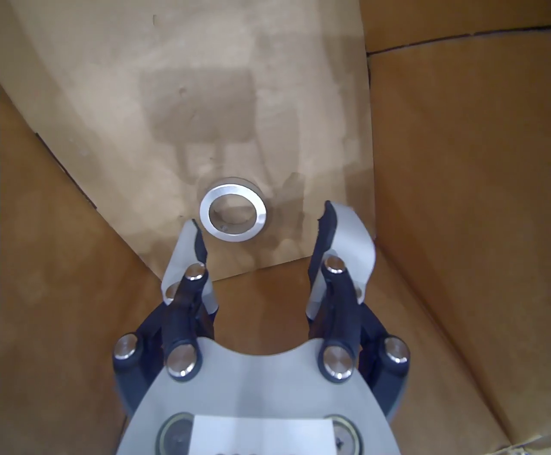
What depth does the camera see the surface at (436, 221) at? 100 mm.
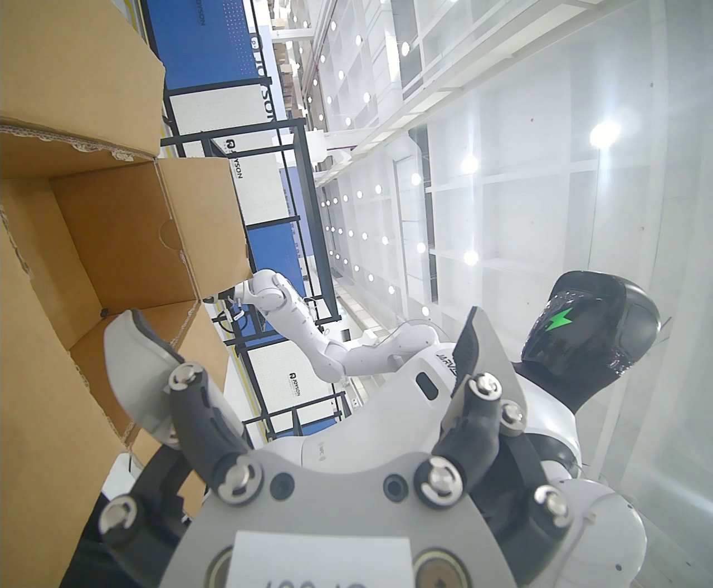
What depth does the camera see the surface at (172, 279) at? 436 mm.
